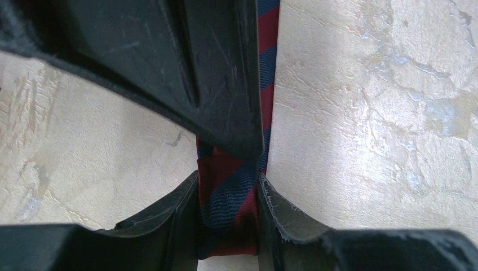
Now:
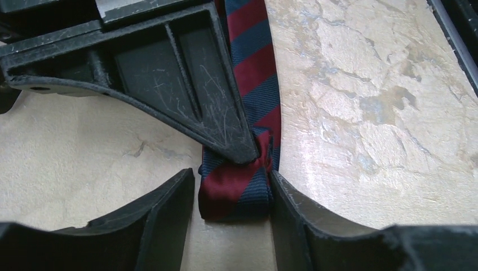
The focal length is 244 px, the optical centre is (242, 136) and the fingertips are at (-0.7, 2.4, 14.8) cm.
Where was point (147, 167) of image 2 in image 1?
[183, 158]
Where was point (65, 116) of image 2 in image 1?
[112, 98]
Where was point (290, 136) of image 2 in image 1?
[331, 140]
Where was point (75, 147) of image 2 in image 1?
[121, 131]
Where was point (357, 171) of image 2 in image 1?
[401, 190]
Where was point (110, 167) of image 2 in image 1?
[151, 154]
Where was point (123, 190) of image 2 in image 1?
[162, 178]
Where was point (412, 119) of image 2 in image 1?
out of view
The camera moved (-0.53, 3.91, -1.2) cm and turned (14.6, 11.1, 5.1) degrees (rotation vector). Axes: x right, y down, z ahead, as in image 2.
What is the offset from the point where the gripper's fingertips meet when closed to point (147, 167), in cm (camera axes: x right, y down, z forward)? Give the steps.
In image 1: (183, 158)
Lens distortion: small
Without the rotation = (183, 158) rotated by (-14.6, -11.1, -5.1) degrees = (129, 236)
Parallax in y = 236 - 167 = 69 px
Pixels from centre = 236 - 136 = 100 px
Depth = (focal length * move down - pixels from centre * move ahead) / parallax = (244 * 3.91 - 100 * (-1.2)) / 69 = (954.04 - (-120)) / 69 = 1074.04 / 69 = 15.6 cm
Right of the camera = (x - centre x) * depth / focal length = (147 - 242) * 15.6 / 244 = -6.1 cm
Down from the camera = (y - centre y) * depth / focal length = (167 - 136) * 15.6 / 244 = 2.0 cm
From the fingertips = (right, down, depth) - fingertips = (-6.1, 2.0, 15.6) - (-0.7, 2.4, 14.8) = (-5.4, -0.4, 0.8) cm
Between the fingers? no
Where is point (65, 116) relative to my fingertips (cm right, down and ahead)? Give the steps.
In image 1: (112, 98)
Lens distortion: small
Without the rotation = (112, 98) rotated by (-14.6, -11.1, -5.1) degrees = (43, 175)
Parallax in y = 175 - 116 = 59 px
Pixels from centre = 175 - 136 = 39 px
Depth = (focal length * move down - pixels from centre * move ahead) / parallax = (244 * 3.91 - 39 * (-1.2)) / 59 = (954.04 - (-46.8)) / 59 = 1000.84 / 59 = 17.0 cm
Right of the camera = (x - centre x) * depth / focal length = (65 - 242) * 17.0 / 244 = -12.3 cm
Down from the camera = (y - centre y) * depth / focal length = (116 - 136) * 17.0 / 244 = -1.4 cm
From the fingertips = (right, down, depth) - fingertips = (-12.3, -1.4, 17.0) - (-0.7, 2.4, 14.8) = (-11.6, -3.8, 2.2) cm
Between the fingers? no
